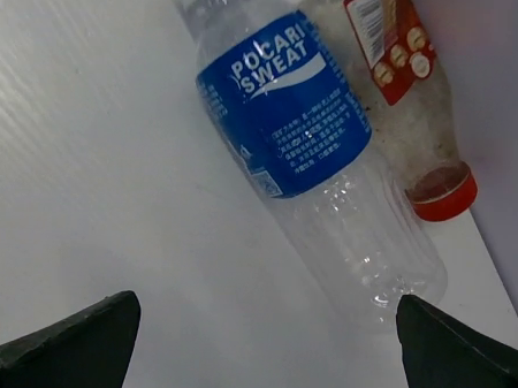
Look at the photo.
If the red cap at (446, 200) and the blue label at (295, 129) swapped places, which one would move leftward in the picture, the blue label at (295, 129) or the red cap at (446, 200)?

The red cap.

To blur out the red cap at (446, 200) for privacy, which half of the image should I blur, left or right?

Right.

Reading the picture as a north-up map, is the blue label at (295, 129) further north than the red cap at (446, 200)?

Yes.

